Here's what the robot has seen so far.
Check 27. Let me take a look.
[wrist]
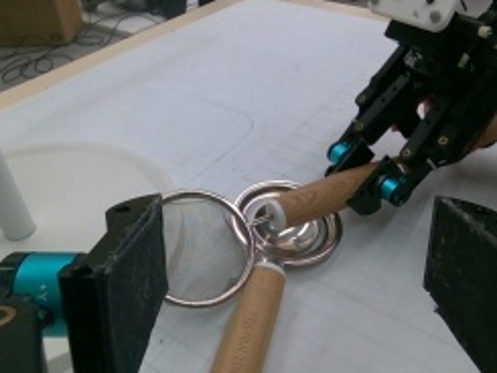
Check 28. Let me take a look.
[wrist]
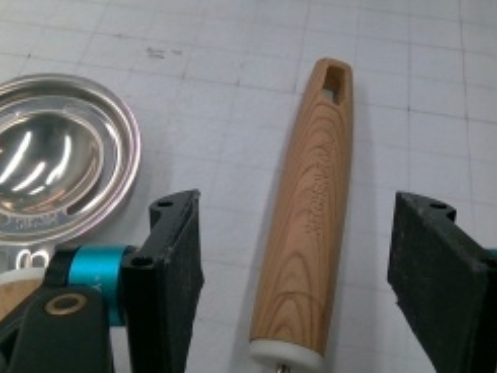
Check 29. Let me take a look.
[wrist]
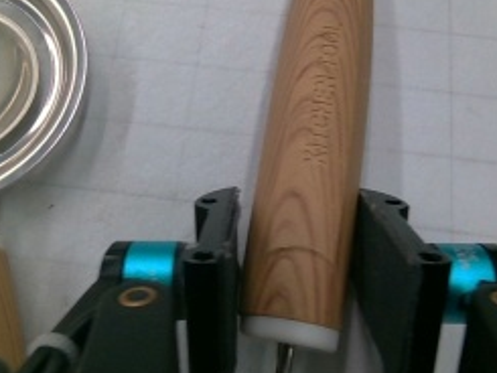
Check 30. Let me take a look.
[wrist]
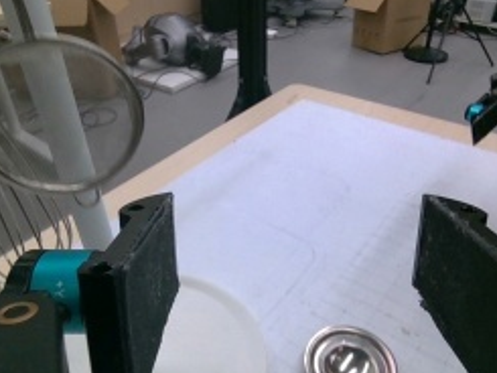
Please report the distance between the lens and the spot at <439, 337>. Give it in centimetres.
38.0 centimetres.
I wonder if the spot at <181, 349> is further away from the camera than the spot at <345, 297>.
No.
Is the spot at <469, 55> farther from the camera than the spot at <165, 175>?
Yes.
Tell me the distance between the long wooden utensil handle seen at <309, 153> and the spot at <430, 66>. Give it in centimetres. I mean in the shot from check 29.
5.8 centimetres.
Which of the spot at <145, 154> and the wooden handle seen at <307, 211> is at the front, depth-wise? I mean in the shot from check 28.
The wooden handle seen at <307, 211>.
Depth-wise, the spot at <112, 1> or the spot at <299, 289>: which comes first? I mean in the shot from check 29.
The spot at <299, 289>.
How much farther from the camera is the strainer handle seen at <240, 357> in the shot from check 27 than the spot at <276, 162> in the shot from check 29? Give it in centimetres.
11.4 centimetres.
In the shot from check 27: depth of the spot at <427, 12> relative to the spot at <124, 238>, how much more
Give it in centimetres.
15.1 centimetres.
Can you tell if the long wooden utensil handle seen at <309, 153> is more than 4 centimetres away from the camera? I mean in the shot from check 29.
Yes.
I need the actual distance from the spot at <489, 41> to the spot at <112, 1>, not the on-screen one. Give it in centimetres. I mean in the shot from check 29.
11.1 centimetres.
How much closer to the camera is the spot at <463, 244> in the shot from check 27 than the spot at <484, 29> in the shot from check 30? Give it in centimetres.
313.8 centimetres.
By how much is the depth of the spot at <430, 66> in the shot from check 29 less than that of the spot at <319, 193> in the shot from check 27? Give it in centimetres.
14.8 centimetres.
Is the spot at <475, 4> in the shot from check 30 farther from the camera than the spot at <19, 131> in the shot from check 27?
Yes.
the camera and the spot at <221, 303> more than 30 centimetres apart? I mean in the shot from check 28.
No.
